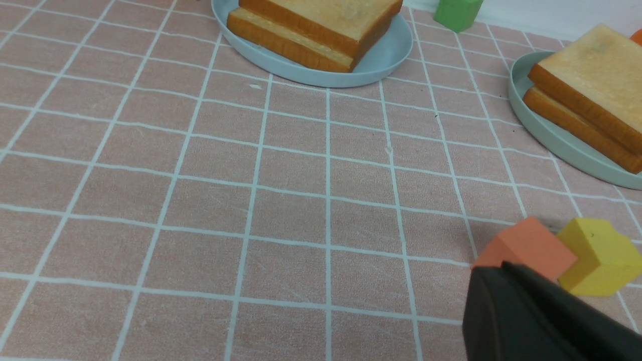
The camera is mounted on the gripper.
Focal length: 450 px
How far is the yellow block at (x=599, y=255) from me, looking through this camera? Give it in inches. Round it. 10 in
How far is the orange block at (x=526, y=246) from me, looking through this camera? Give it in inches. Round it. 9 in
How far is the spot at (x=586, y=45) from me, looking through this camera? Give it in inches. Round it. 16 in
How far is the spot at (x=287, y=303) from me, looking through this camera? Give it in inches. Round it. 9 in
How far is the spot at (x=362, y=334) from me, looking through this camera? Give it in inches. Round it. 9 in
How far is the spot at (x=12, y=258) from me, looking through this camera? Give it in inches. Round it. 8 in
